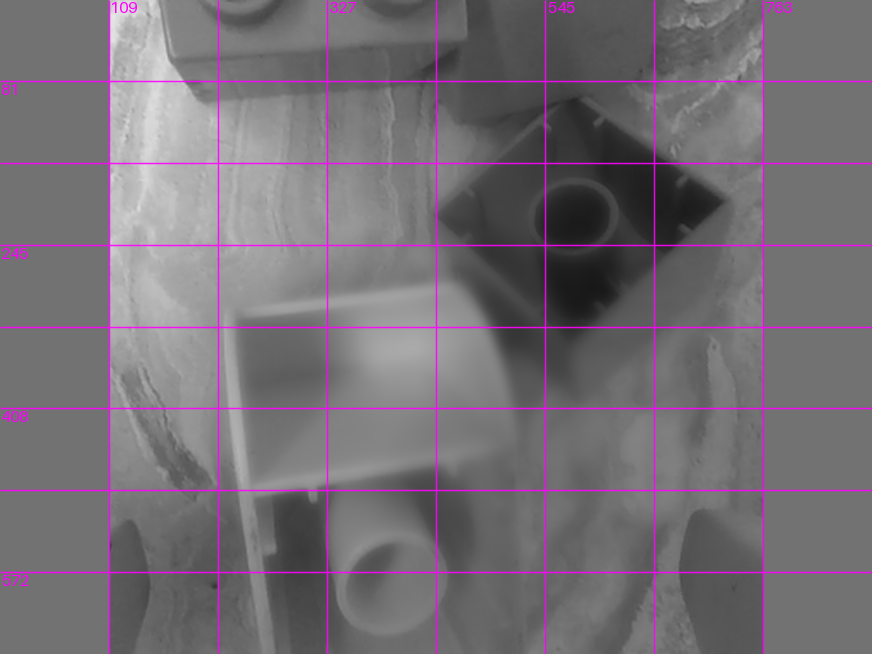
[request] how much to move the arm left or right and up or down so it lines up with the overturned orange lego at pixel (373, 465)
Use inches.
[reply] left: 0 inches; up: 1 inch
